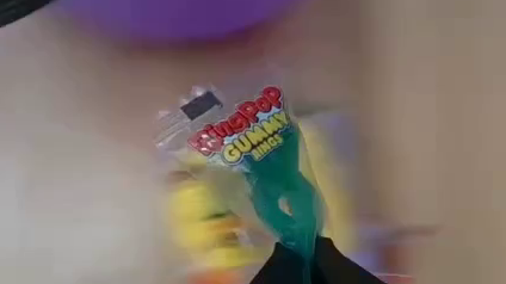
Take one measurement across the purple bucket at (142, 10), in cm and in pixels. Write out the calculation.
Actual size: about 9.5 cm
Edges: (67, 11), (283, 11)
Size in the image = 283 - 67 = 216 px
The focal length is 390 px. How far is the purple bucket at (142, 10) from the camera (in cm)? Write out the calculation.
Distance from the camera = focal length * actual size / size in the image = 390 * 9.5 / 216 = 17.2 cm
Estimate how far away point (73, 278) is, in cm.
15.3
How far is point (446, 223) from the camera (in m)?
0.189
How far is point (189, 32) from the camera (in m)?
0.171
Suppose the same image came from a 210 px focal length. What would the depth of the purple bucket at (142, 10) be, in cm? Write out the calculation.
Distance from the camera = focal length * actual size / size in the image = 210 * 9.5 / 216 = 9.2 cm
